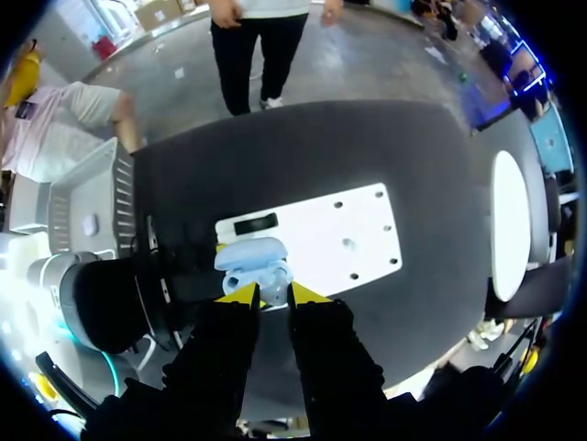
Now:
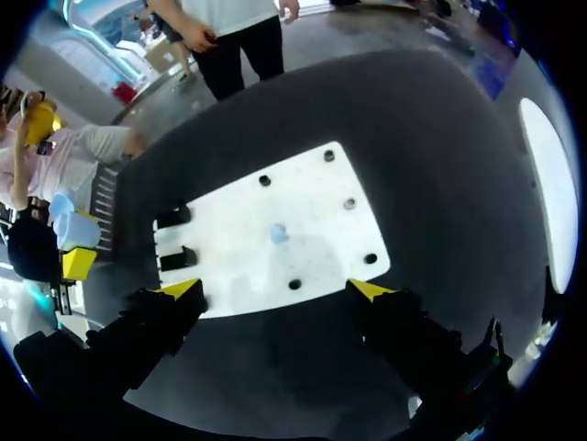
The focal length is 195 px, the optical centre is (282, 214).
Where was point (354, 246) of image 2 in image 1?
[387, 253]
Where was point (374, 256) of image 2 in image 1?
[396, 260]
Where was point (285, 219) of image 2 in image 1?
[351, 233]
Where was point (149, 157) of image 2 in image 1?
[192, 145]
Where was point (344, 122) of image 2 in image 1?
[387, 168]
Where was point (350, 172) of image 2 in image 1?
[389, 207]
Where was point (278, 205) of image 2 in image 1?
[347, 223]
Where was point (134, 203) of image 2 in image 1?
[174, 196]
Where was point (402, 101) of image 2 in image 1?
[421, 158]
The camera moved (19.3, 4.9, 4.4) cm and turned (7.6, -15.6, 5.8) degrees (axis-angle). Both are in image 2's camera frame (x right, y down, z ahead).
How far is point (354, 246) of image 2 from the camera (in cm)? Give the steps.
Match in image 1: (387, 253)
Lens distortion: too large to triangulate
Estimated depth ~ 18.7 cm
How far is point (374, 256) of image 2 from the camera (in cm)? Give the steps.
Match in image 1: (396, 260)
Lens distortion: too large to triangulate
Estimated depth ~ 17.8 cm
